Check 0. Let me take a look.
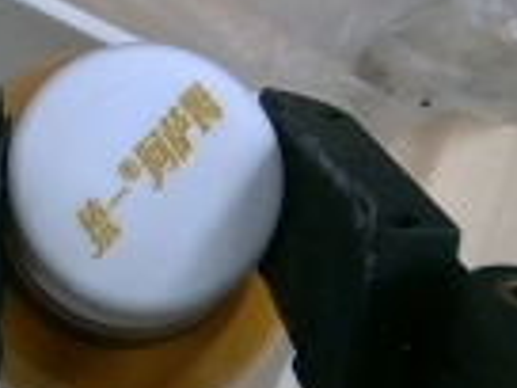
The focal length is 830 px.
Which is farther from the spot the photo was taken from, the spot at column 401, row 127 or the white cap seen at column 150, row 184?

spot at column 401, row 127

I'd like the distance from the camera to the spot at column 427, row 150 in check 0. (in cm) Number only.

28.6

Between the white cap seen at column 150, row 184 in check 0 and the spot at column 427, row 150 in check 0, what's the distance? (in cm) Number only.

20.6

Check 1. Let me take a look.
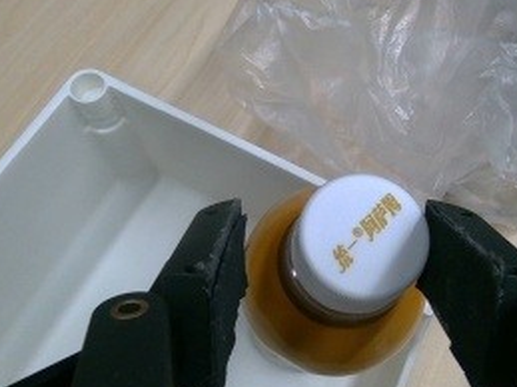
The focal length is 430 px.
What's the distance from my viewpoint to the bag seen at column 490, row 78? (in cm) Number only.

17.6

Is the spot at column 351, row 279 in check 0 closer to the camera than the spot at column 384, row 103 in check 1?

Yep.

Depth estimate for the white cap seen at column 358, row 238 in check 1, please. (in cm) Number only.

8.1

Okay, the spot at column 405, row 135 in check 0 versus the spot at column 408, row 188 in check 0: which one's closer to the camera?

spot at column 408, row 188 in check 0

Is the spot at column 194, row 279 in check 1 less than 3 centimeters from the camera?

Nope.

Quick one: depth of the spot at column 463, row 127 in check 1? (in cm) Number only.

18.3

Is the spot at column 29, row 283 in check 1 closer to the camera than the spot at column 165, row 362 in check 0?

Nope.

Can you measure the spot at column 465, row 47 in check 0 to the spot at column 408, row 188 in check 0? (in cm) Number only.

12.9

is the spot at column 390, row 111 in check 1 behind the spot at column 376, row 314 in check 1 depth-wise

Yep.

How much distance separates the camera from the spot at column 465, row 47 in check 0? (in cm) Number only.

20.7

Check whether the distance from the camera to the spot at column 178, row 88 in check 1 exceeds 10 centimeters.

Yep.

